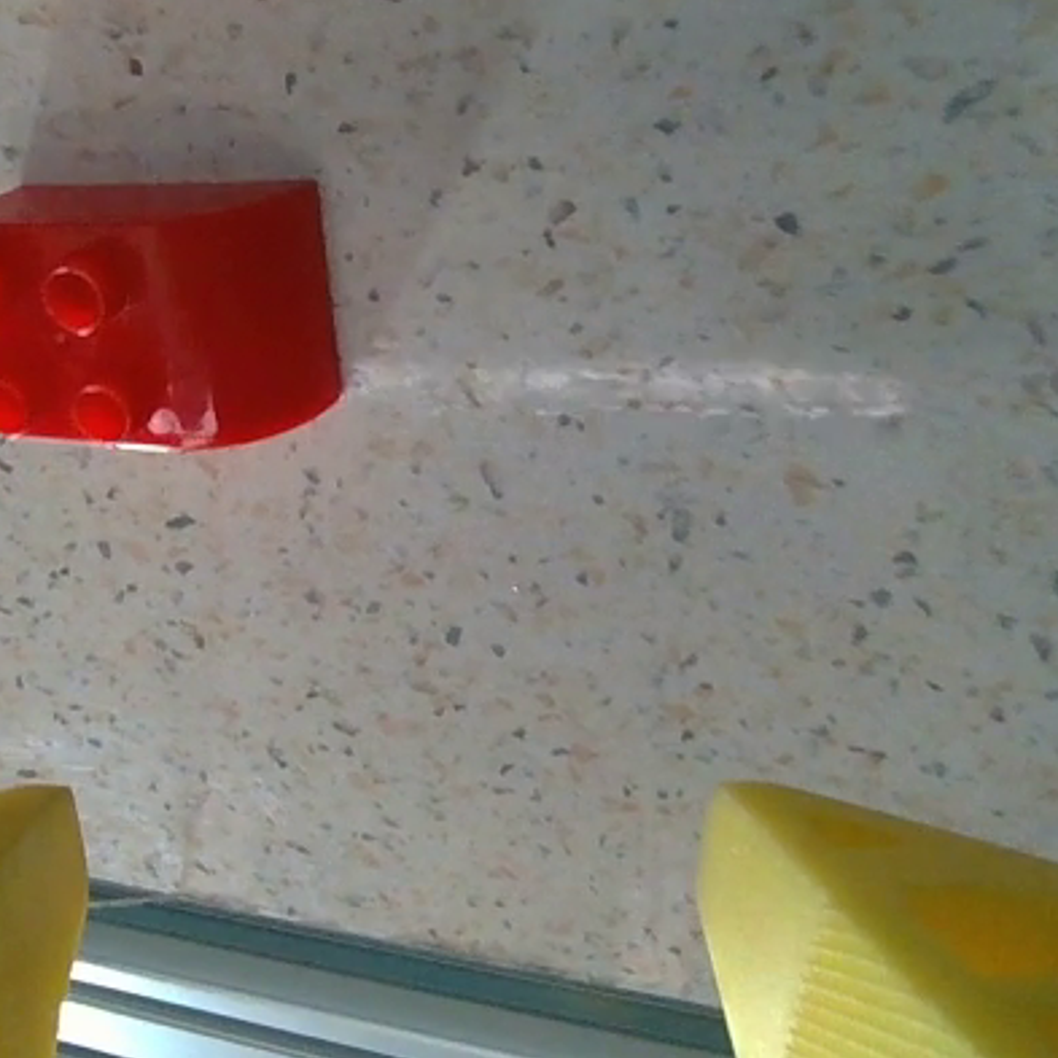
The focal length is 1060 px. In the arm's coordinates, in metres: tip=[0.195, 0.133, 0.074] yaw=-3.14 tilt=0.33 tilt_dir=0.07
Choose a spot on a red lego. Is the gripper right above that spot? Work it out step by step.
Red lego: pixel (157, 319)
Where the gripper would land: (538, 481)
Gap right in the picture ≈ -0.046 m
Gap up in the picture ≈ 0.026 m
Picture right, in the arm's axes = (cos(yaw), sin(yaw)) = (cos(-3.14), sin(-3.14)) = (-1.000, -0.002)
Picture up, in the arm's axes = (-sin(yaw), cos(yaw)) = (0.002, -1.000)
Move = gap right × picture right + gap up × picture up = -0.046 × (-1.000, -0.002) + 0.026 × (0.002, -1.000) = (0.046, -0.026) m
Target = tip + move = (0.195, 0.133) + (0.046, -0.026) = (0.241, 0.107) m
Distance to move = √(0.046² + (-0.026)²) = 0.053 m
Lined up (within 0.02 m)? 0.053 ≥ 0.02, so no
